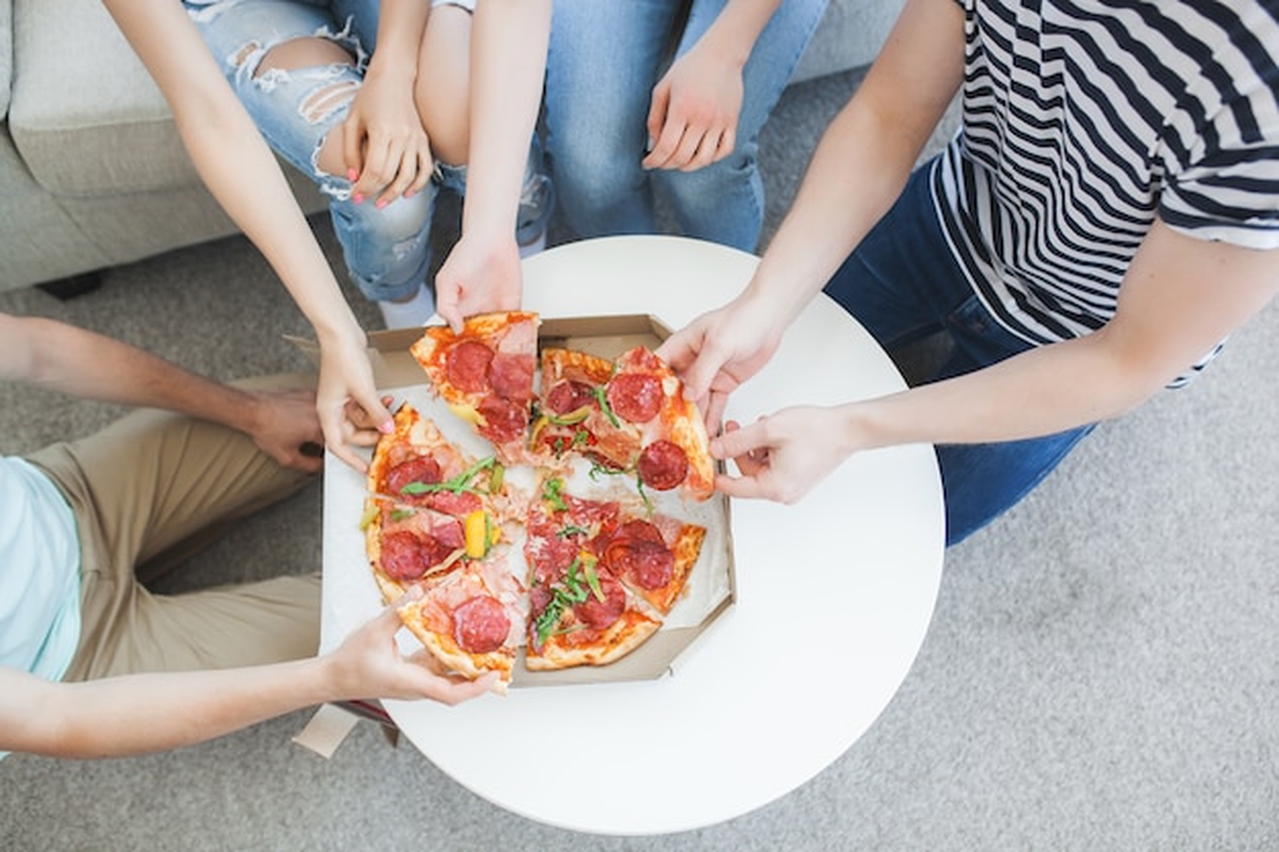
The open pizza box at (x=409, y=385) and the white round table at (x=781, y=613) sit about 399 millimetres from each other.
The segment joining the spot at (x=538, y=554) and the pizza at (x=538, y=501) has a length of 50 millimetres.
The segment joining the spot at (x=7, y=211) and the spot at (x=906, y=468) has a length of 1048 millimetres.
The distance from the camera to the pizza at (x=538, y=501) is 1134 millimetres.
